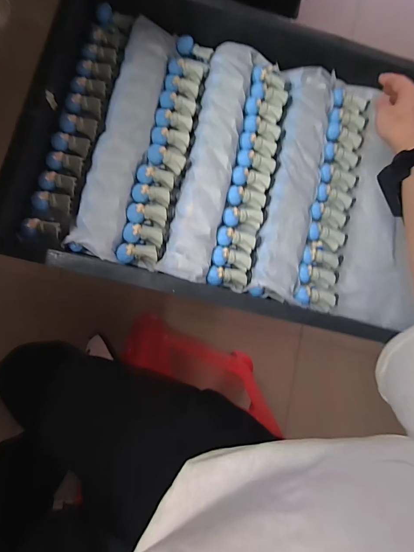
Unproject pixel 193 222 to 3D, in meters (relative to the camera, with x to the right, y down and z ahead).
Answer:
(-0.019, -0.077, 0.421)

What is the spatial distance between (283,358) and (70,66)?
0.961 m

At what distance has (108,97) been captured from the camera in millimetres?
408

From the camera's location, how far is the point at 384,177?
1.353ft

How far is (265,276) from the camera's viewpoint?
437mm

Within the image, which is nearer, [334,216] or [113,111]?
[113,111]

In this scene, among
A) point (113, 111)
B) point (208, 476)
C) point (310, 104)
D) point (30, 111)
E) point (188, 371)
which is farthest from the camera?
point (188, 371)

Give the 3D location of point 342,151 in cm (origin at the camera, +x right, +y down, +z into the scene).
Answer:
(21.0, -19.6, 46.0)

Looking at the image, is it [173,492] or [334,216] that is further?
[334,216]

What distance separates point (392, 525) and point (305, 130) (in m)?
0.447

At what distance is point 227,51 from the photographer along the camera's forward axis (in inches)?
16.94

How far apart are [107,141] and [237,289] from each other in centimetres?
28.0

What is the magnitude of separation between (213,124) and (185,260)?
202 mm

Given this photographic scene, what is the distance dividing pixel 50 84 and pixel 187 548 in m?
0.494

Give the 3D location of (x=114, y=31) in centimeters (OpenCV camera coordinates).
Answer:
(-14.0, -37.4, 42.1)

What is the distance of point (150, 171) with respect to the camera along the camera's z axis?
1.372ft

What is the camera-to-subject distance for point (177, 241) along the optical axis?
0.419 meters

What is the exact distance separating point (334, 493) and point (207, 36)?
0.558 meters

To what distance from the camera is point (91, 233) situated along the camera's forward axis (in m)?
0.394

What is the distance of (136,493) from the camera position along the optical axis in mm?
391

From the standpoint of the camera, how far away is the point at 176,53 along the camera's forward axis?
443 mm

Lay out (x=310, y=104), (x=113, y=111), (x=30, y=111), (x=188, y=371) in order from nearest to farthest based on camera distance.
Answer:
(x=30, y=111) < (x=113, y=111) < (x=310, y=104) < (x=188, y=371)
